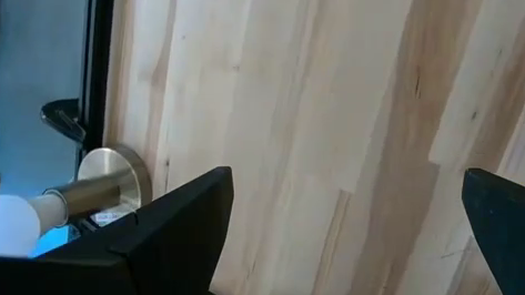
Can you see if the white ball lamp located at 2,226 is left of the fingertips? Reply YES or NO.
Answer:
YES
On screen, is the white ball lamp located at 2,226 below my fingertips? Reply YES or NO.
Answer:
YES
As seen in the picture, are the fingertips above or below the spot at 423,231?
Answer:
above
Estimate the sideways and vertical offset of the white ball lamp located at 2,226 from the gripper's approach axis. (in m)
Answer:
left 0.266 metres, then down 0.121 metres
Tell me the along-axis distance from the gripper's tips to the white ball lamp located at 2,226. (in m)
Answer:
about 0.149 metres
